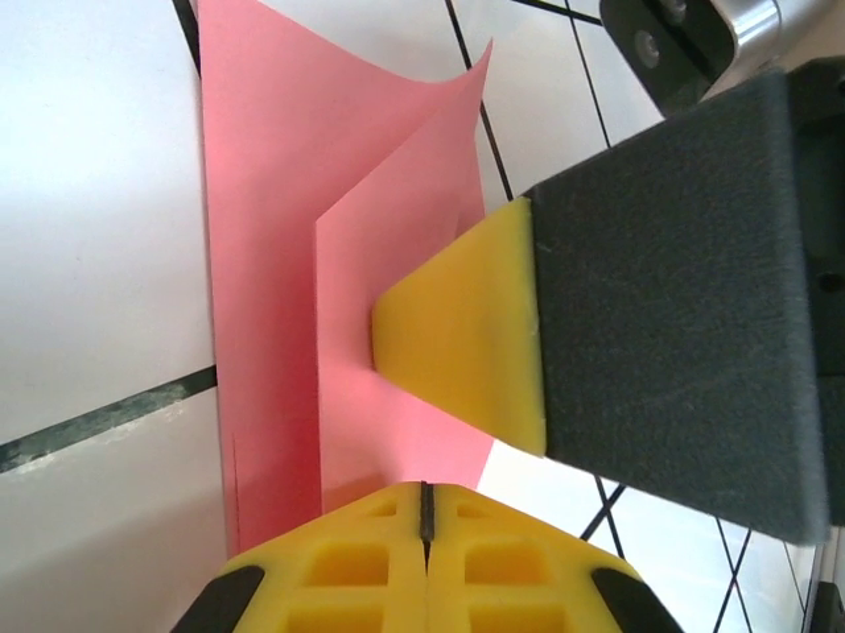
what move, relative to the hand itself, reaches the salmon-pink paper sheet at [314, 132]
The move is 2.8cm left, 5.7cm up and 6.7cm forward.
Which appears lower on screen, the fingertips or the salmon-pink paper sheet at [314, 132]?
The fingertips are lower in the picture.
